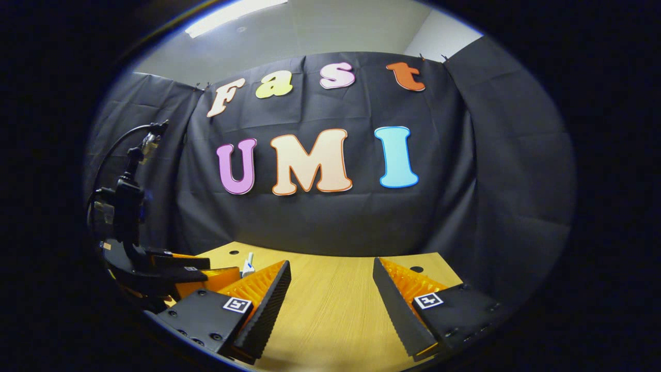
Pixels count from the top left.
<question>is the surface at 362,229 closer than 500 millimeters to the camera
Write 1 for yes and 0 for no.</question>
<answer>0</answer>
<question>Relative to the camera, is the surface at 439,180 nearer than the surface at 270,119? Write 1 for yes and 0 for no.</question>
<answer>1</answer>
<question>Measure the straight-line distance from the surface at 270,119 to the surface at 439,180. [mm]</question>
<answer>949</answer>
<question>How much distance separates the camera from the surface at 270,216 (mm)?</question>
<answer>816</answer>
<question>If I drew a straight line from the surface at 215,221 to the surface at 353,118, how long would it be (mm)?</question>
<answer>1042</answer>
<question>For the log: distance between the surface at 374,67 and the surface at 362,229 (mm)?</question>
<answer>1060</answer>
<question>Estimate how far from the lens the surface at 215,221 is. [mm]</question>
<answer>824</answer>
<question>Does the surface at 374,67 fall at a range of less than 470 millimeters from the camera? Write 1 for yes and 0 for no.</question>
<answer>0</answer>
